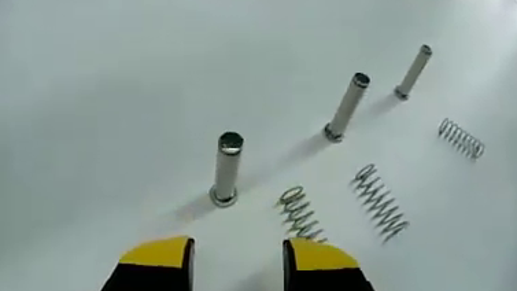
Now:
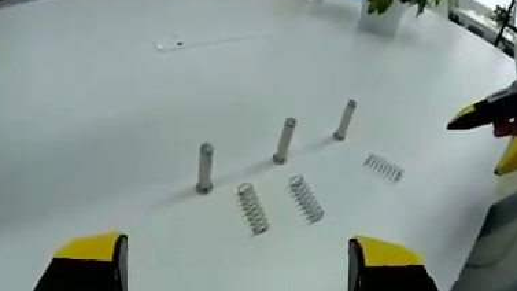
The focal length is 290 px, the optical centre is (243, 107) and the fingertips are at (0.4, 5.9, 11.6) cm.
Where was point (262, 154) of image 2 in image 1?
[308, 128]
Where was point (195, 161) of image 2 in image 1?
[212, 157]
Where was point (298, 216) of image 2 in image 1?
[370, 228]
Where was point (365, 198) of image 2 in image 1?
[446, 189]
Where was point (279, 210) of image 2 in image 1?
[339, 223]
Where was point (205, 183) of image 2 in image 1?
[226, 191]
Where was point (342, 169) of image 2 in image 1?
[414, 145]
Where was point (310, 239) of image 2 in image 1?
[393, 264]
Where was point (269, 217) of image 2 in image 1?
[328, 235]
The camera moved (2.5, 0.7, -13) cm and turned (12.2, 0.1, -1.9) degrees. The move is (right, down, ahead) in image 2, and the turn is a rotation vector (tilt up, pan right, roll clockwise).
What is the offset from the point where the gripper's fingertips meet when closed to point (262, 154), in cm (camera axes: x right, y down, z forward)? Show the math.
Same point in image 1: (308, 128)
Lens distortion: small
Corrected for the turn = (308, 128) rotated by (-12.2, -0.1, 1.9) degrees = (308, 194)
Parallax in x = 308 - 262 = 46 px
Pixels from centre = 308 - 243 = 65 px
Depth = (focal length · move right - pixels from centre · move ahead) / parallax = (290 · 2.5 - 65 · (-13)) / 46 = (725 - (-845)) / 46 = 1570 / 46 = 34.1 cm
Right of the camera = (x - centre x) · depth / focal length = (262 - 243) · 34.1 / 290 = 2.2 cm
Down from the camera = (y - centre y) · depth / focal length = (154 - 107) · 34.1 / 290 = 5.5 cm
Offset = (right, down, depth) - fingertips = (2.2, 5.5, 34.1) - (0.4, 5.9, 11.6) = (1.8, -0.4, 22.5) cm
If I closed now, would that point be between the fingertips? no
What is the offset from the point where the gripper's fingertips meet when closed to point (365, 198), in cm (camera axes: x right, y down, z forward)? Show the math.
Same point in image 1: (446, 189)
Lens distortion: too large to triangulate
Estimated depth ≈ 29.8 cm
Right of the camera ≈ 13.9 cm
Down from the camera ≈ 10.3 cm
Offset = (right, down, depth) - fingertips = (13.9, 10.3, 29.8) - (0.4, 5.9, 11.6) = (13.5, 4.4, 18.2) cm
If I closed now, would that point be between the fingertips? no
